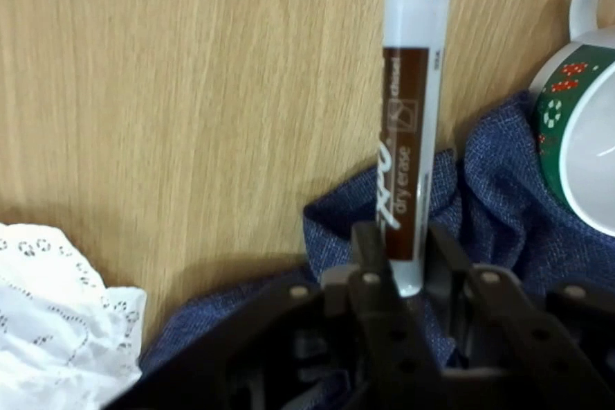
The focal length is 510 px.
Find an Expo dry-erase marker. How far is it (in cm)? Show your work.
Location: (410, 109)
Edge pixels: (379, 140), (435, 144)
Size in pixels = sqrt((435 - 379)^2 + (144 - 140)^2) = 56 px
Actual size ≈ 1.6 cm
Depth = focal length * actual size / size in pixels = 510 * 1.6 / 56 = 14.6 cm
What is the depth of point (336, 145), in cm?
36.0
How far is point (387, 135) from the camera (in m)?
0.14
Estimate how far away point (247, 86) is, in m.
0.34
